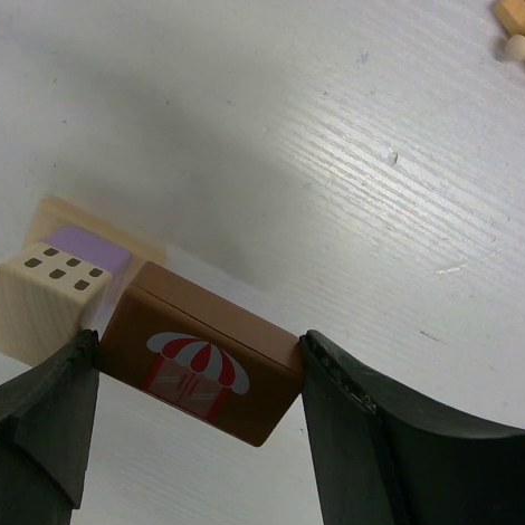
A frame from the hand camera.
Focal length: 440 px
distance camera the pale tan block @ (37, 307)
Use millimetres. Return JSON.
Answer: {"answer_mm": 135}
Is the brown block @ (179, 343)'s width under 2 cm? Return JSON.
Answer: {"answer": false}
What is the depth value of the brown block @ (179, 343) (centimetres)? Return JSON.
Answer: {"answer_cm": 13}
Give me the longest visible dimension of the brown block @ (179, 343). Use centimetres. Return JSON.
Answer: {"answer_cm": 6}
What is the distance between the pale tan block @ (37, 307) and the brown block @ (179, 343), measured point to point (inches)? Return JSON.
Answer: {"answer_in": 2}
